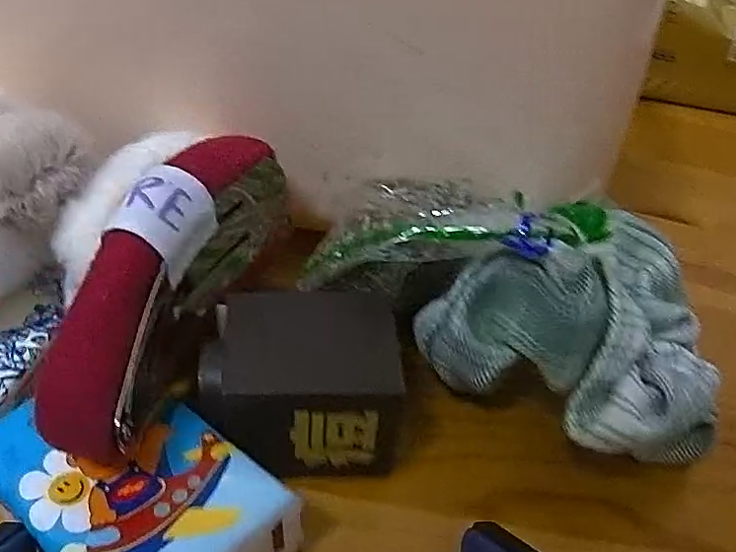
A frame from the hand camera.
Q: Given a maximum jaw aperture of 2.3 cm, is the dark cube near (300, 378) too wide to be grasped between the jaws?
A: yes
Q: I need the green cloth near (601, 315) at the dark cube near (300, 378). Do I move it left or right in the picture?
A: left
